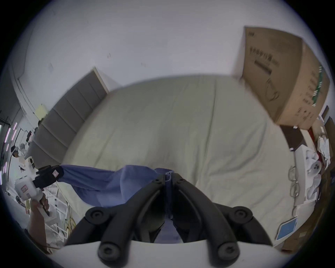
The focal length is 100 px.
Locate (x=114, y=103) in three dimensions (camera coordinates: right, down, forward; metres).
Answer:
(-0.449, -0.257, 0.742)

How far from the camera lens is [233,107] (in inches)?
15.56

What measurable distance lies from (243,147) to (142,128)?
0.43m

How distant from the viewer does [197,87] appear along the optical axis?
566 millimetres

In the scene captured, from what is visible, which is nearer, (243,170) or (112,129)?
(243,170)

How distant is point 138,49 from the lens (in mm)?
627

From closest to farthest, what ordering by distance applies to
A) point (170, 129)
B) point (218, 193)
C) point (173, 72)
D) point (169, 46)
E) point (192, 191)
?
point (192, 191) → point (218, 193) → point (170, 129) → point (169, 46) → point (173, 72)

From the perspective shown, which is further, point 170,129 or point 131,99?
point 131,99

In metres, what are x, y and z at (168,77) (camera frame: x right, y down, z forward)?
(0.008, -0.505, 0.787)

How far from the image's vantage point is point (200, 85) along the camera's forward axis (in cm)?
57.0

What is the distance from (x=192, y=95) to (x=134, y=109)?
13.83 inches

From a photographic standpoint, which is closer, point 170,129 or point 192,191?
point 192,191

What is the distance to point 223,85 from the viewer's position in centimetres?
52.0

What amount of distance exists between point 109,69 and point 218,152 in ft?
3.98

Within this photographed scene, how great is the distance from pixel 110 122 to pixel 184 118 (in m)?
0.47

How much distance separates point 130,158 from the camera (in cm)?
37.0

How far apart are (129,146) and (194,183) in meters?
0.30

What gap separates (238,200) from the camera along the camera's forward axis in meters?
0.20

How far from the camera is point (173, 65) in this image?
72.3 centimetres

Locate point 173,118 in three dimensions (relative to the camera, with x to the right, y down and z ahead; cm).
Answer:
(2.5, -7.0, 44.2)

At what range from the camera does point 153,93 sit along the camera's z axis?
2.086 feet

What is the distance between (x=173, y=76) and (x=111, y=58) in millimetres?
673

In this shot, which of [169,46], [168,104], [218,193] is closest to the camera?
[218,193]
